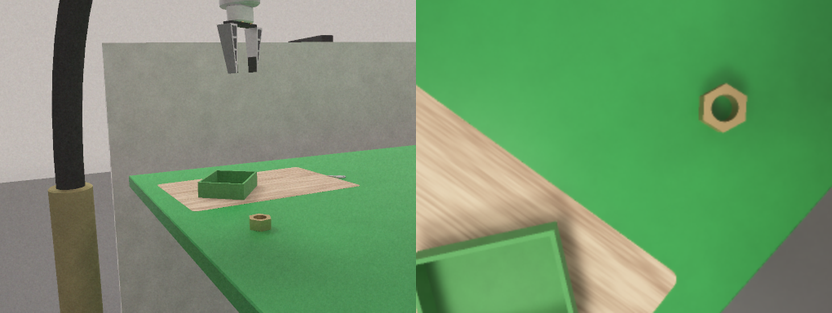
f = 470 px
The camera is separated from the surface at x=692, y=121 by 387 mm.
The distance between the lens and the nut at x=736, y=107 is 377 mm.
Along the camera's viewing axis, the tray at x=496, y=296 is 384 mm out.
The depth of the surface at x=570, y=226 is 386 mm.
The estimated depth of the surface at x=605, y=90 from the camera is 380 mm.
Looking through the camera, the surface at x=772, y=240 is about 400 mm away.
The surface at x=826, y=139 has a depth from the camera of 396 mm.
